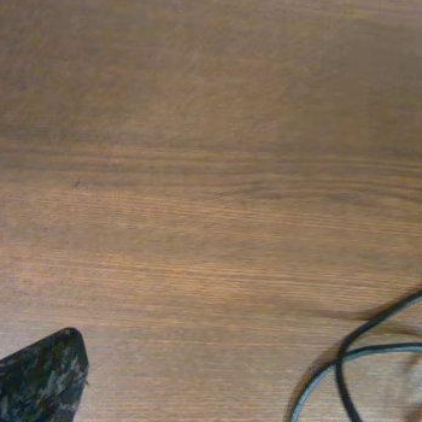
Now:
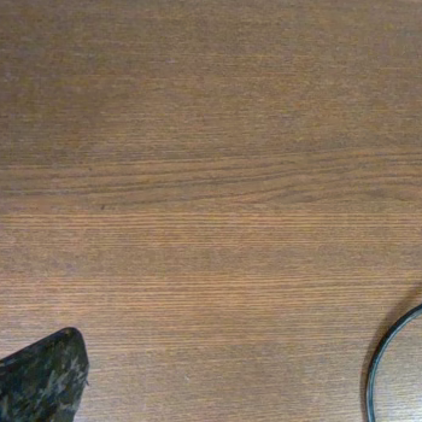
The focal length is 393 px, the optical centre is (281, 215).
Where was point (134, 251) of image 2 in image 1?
[101, 229]
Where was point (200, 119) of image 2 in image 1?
[179, 113]
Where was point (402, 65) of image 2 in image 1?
[374, 82]
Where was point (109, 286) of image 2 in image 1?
[72, 260]
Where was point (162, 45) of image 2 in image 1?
[151, 41]
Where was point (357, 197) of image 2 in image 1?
[320, 199]
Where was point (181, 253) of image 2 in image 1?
[146, 235]
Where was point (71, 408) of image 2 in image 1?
on the gripper
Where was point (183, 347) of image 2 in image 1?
[137, 326]
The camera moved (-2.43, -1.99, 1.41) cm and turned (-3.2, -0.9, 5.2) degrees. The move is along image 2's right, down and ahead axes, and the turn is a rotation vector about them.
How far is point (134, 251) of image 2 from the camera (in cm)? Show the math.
Match in image 1: (101, 229)
Lens distortion: small
With the camera's turn undone = (101, 229) rotated by (3.2, 0.9, -5.2) degrees = (110, 223)
Disparity in y = 223 - 251 = -28 px
Pixels from centre = 223 - 215 = 8 px
Depth = (focal length * move down - pixels from centre * move ahead) / disparity = (393 * (-1.99) - 8 * 1.41) / (-28) = (-782.07 - 11.28) / (-28) = -793.35 / (-28) = 28.3 cm
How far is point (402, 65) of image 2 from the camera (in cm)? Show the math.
Match in image 1: (374, 82)
Lens distortion: small
With the camera's turn undone = (374, 82) rotated by (3.2, 0.9, -5.2) degrees = (369, 48)
Disparity in x = 369 - 402 = -33 px
Pixels from centre = 369 - 281 = 88 px
Depth = (focal length * move right - pixels from centre * move ahead) / disparity = (393 * (-2.43) - 88 * 1.41) / (-33) = (-954.99 - 124.08) / (-33) = -1079.07 / (-33) = 32.7 cm
